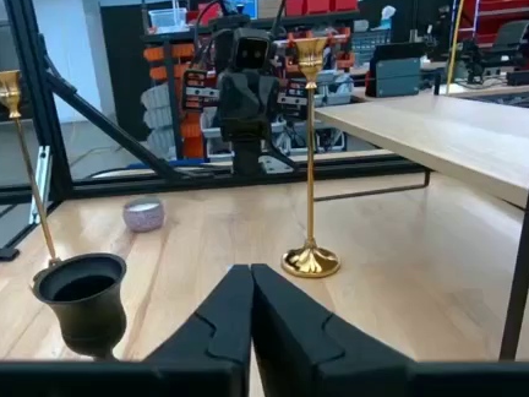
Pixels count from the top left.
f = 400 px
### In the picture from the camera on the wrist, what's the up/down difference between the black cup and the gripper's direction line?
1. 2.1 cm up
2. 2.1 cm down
2

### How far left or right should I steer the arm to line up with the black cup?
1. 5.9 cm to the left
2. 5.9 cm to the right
1

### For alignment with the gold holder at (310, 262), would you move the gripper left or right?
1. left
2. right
2

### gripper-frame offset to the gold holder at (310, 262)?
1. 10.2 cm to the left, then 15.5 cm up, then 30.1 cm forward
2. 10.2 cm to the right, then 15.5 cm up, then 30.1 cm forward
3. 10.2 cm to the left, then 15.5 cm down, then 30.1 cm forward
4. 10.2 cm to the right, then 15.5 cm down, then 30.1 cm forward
4

